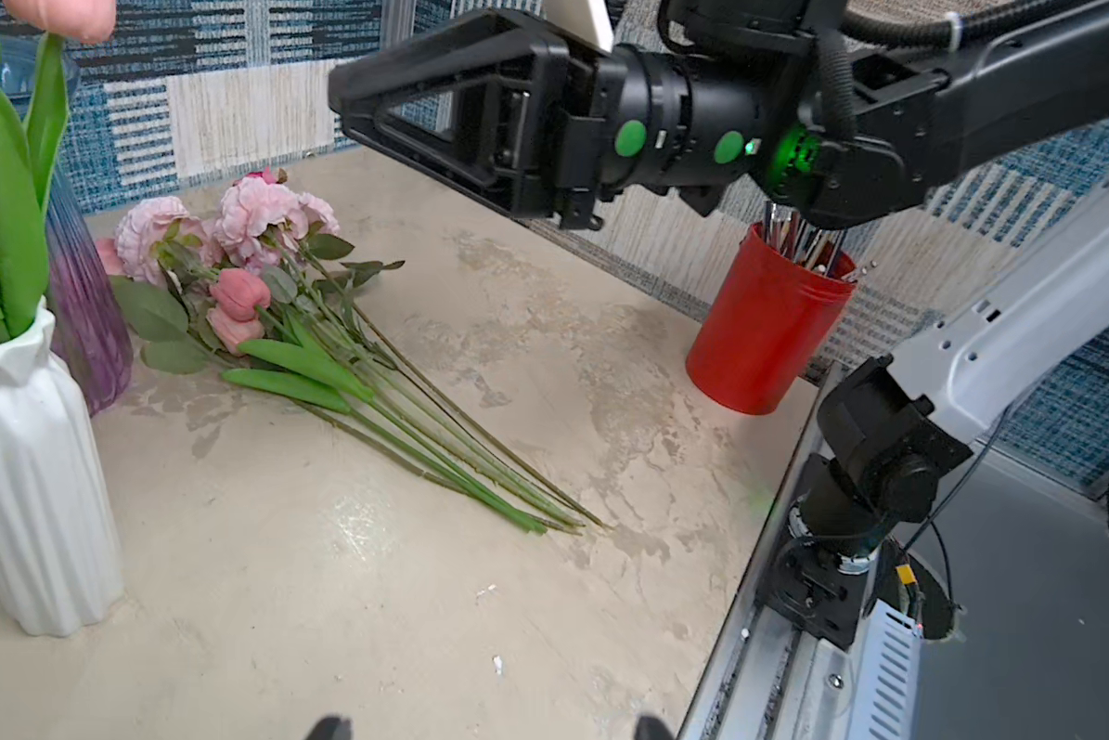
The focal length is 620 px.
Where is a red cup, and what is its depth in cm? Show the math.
Pixel: (776, 309)
Opposite edges: (729, 408), (798, 265)
Apparent span = √((798 - 729)² + (408 - 265)²) = 159 px
Physical span ≈ 15.0 cm
Depth = focal length · physical span / apparent span = 620 · 15.0 / 159 = 58.5 cm
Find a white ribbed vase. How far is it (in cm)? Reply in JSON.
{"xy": [2, 406], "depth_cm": 25.6}
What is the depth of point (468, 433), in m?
0.535
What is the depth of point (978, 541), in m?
0.575
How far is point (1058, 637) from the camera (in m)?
0.508
